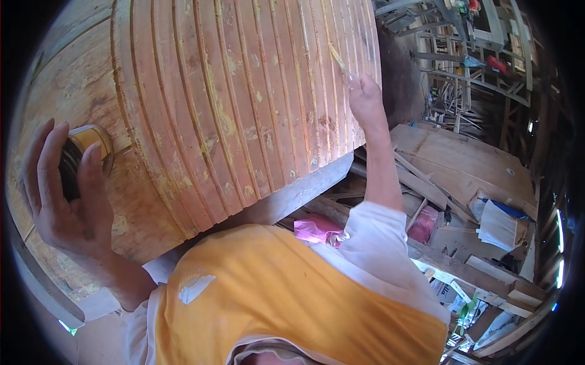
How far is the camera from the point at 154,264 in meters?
0.328

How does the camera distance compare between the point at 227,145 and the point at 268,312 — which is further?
the point at 227,145

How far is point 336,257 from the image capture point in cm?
25.2

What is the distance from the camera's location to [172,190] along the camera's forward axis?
239 mm

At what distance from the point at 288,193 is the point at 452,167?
5.214 ft

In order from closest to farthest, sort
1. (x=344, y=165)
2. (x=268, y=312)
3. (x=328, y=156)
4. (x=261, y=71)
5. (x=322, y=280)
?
(x=268, y=312) < (x=322, y=280) < (x=261, y=71) < (x=328, y=156) < (x=344, y=165)

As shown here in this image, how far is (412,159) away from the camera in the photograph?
147.4 centimetres

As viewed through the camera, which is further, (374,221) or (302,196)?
(302,196)

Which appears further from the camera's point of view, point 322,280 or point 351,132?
point 351,132

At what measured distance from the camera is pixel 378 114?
0.296m

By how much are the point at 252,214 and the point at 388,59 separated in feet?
7.885

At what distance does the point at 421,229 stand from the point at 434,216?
18.9 centimetres

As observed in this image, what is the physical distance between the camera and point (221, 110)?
24.6 cm

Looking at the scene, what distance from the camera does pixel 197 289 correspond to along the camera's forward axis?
0.187 m

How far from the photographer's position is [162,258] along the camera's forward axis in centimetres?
34.2

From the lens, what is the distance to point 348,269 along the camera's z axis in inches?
8.72

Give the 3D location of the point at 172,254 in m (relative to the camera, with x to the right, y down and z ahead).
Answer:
(-0.286, 0.167, 0.352)

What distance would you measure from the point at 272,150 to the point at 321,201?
948mm

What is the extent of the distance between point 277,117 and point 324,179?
0.335 m

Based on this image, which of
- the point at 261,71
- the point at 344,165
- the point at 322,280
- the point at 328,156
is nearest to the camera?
the point at 322,280

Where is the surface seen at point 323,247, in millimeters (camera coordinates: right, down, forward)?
(47, 102, 283)

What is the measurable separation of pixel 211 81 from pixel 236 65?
4.6 cm

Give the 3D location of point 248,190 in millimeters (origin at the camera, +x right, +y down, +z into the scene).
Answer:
(-81, 12, 330)
